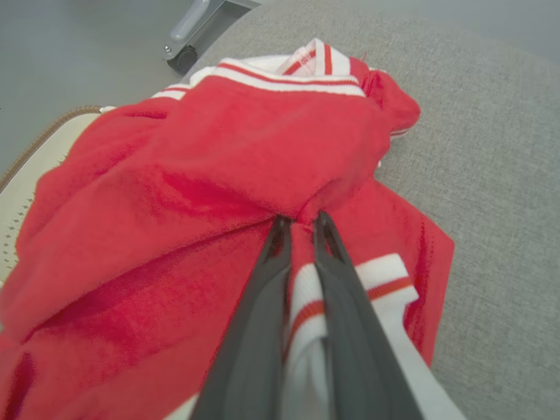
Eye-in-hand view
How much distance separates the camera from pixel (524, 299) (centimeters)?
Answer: 12 centimeters
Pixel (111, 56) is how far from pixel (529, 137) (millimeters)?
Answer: 939 millimeters
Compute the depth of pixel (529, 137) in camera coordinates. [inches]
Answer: 6 inches
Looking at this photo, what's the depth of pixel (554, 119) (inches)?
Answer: 6 inches
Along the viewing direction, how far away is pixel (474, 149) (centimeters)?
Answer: 15 centimeters
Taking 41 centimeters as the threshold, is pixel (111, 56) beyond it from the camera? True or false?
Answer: true
